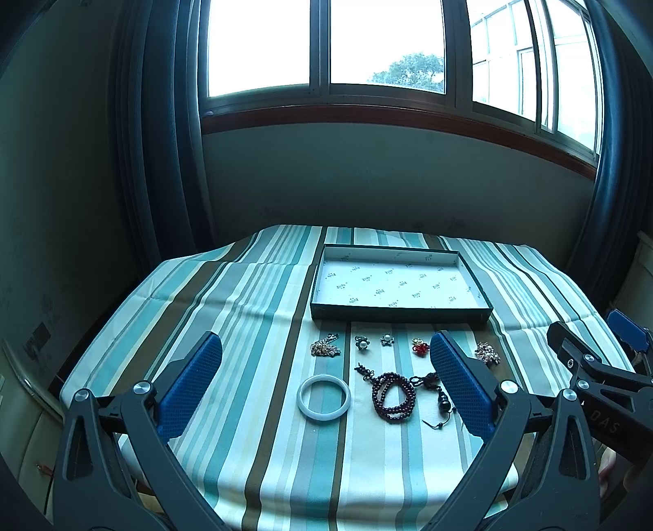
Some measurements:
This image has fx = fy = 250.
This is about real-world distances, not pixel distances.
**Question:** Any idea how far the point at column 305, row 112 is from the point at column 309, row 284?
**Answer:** approximately 64.8 centimeters

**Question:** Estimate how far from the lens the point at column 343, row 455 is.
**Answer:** approximately 22.4 centimeters

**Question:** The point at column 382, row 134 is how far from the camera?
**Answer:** approximately 80.5 centimeters

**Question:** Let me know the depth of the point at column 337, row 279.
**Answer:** approximately 51.7 centimeters

